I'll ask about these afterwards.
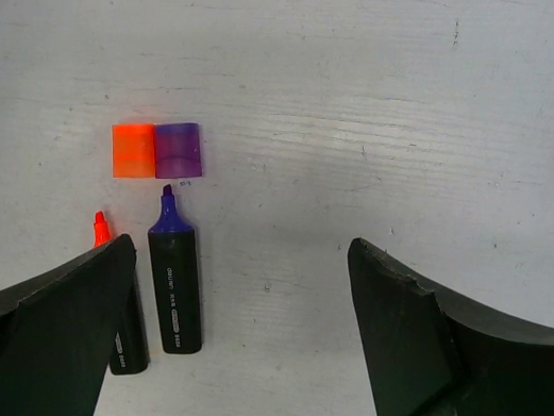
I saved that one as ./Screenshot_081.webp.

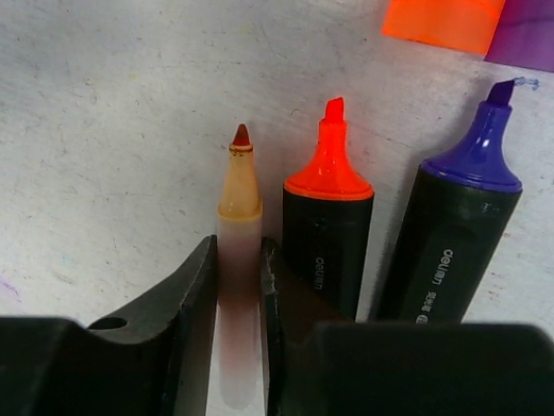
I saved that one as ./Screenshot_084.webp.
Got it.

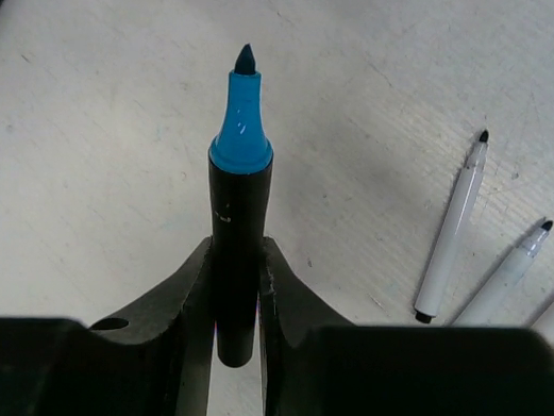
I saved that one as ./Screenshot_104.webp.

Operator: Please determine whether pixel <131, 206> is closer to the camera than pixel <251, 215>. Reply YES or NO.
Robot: NO
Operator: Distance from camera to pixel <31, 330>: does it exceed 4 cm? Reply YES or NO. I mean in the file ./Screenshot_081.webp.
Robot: YES
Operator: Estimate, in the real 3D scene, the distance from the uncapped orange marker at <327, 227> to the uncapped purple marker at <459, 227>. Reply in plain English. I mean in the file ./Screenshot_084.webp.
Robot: Somewhere around 3.7 cm.
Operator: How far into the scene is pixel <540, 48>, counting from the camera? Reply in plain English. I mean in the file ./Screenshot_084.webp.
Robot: It's about 10.0 cm away.
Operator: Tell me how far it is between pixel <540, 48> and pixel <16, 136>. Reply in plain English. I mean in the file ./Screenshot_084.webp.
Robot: That's roughly 17.3 cm.
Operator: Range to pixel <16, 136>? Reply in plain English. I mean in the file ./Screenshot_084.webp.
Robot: Depth: 15.6 cm.
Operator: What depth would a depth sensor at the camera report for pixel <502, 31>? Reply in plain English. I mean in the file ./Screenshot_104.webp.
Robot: 17.9 cm or so.
